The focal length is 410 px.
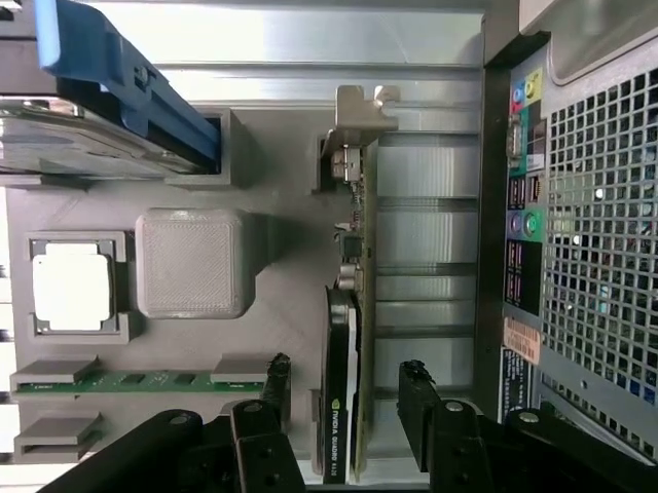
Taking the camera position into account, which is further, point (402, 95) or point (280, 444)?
point (402, 95)

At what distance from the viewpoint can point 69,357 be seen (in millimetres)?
238

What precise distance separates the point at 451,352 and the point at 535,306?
0.068 meters

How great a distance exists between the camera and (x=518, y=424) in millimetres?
95

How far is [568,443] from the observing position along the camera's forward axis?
0.087 m

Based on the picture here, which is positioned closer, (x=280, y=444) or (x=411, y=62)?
(x=280, y=444)

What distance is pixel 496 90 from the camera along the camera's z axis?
22.4 centimetres

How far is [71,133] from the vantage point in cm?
11.2

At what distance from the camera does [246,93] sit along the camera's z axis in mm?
239

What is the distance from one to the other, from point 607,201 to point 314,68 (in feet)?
0.555

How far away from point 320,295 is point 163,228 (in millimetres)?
151

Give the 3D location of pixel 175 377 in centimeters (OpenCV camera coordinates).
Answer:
(-8.8, 7.3, 23.3)

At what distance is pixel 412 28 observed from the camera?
238 millimetres

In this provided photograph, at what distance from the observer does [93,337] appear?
229 mm

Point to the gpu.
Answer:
(356, 267)

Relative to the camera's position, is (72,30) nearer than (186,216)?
Yes

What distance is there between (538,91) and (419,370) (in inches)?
5.94

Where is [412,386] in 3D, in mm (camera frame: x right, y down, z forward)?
(27, 43, 128)
